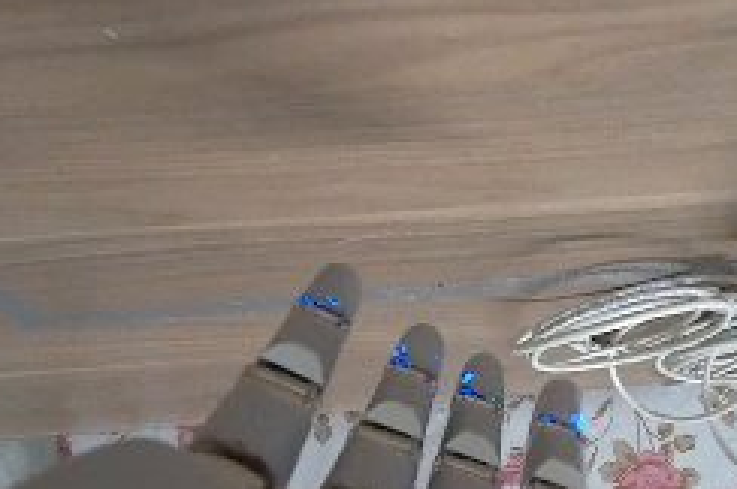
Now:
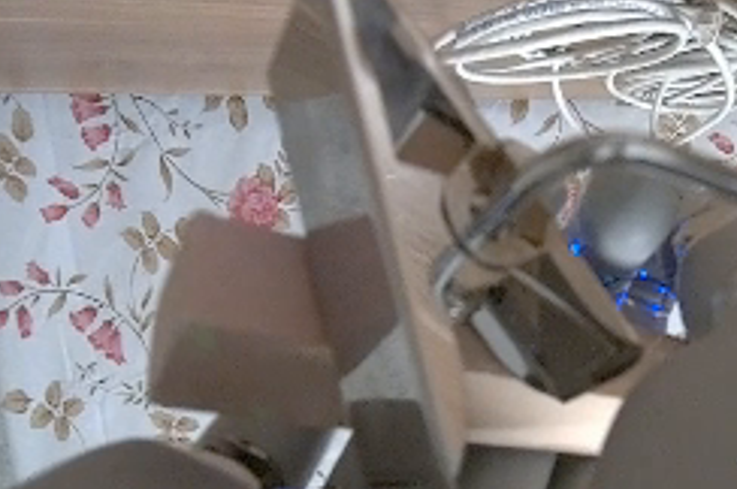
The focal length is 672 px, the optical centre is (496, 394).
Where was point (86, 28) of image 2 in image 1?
[213, 366]
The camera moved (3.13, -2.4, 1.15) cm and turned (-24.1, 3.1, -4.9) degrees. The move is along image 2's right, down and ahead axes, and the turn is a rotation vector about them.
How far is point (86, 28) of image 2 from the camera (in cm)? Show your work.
Match in image 1: (213, 366)
Lens distortion: small, but non-square pixels can throw off triangulation
Depth ≈ 40.5 cm
